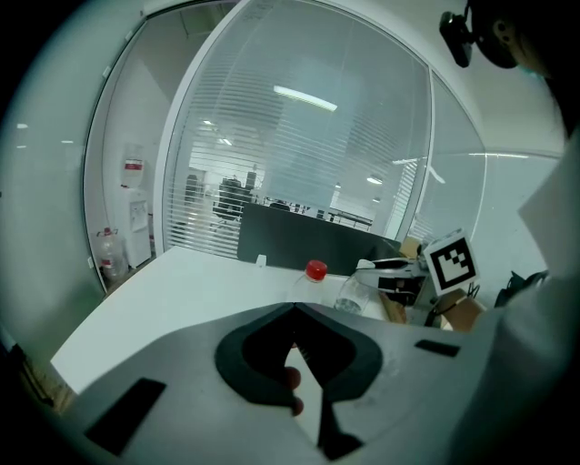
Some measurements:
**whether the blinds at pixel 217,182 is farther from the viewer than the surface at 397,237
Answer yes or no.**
No.

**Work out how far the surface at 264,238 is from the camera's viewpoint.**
53.3 centimeters.

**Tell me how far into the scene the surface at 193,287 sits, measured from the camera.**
34.9 centimeters.

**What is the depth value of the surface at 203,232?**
54.4 centimeters.

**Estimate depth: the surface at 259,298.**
39.4 centimeters.

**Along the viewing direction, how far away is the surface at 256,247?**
54.0 centimeters.

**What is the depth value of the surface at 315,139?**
50.4 centimeters.

